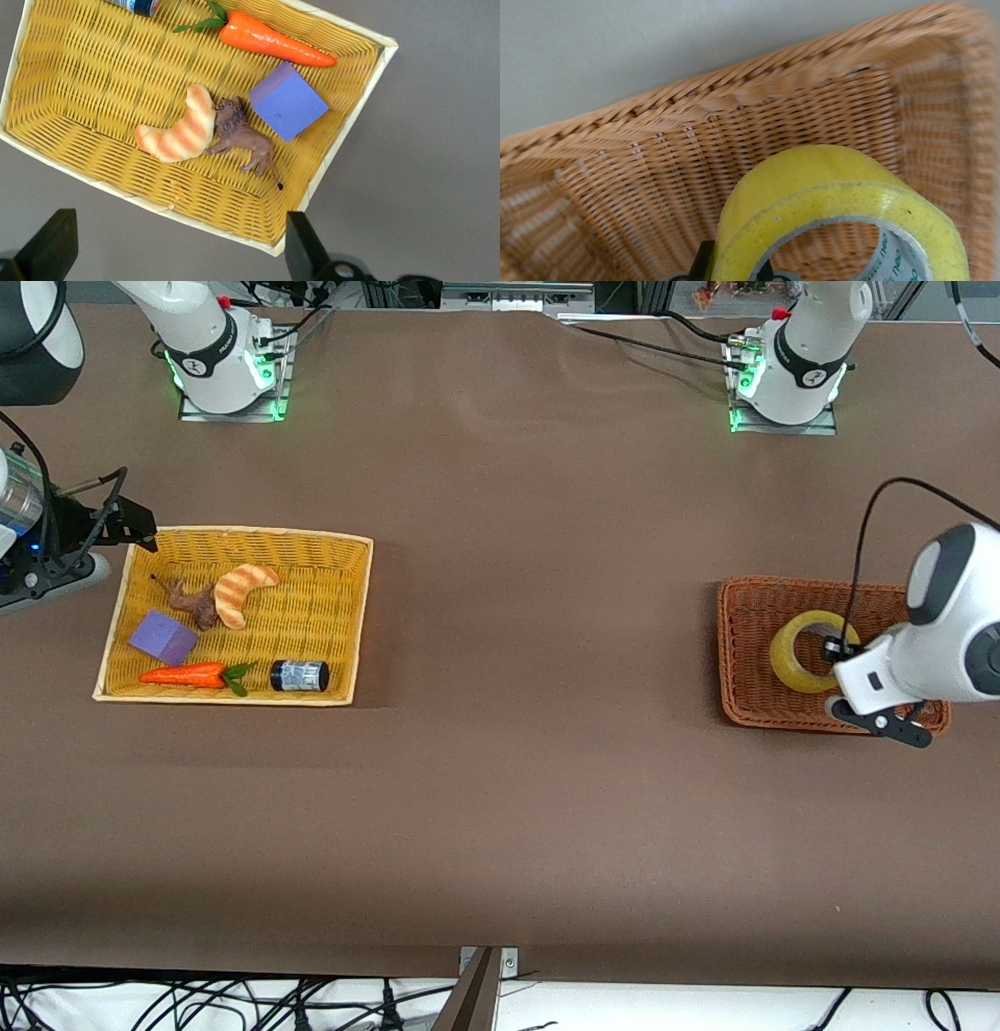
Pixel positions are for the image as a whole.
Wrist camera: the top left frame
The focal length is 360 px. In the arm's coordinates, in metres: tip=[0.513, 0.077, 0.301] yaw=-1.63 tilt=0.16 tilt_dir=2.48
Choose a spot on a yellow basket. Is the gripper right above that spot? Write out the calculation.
Yellow basket: at (32, 32)
Where the gripper would land: (218, 79)
Offset right in the picture ≈ -0.212 m
Offset up in the picture ≈ 0.064 m
Picture right, in the arm's axes = (cos(yaw), sin(yaw)) = (cos(-1.63), sin(-1.63)) = (-0.059, -0.998)
Picture up, in the arm's axes = (-sin(yaw), cos(yaw)) = (0.998, -0.059)
Move = offset right · picture right + offset up · picture up = -0.212 · (-0.059, -0.998) + 0.064 · (0.998, -0.059) = (0.076, 0.208) m
Target = tip + move = (0.513, 0.077) + (0.076, 0.208) = (0.589, 0.285) m
Length of the move = √(0.076² + 0.208²) = 0.221 m
Lined up (within 0.02 m)? 0.221 ≥ 0.02, so no
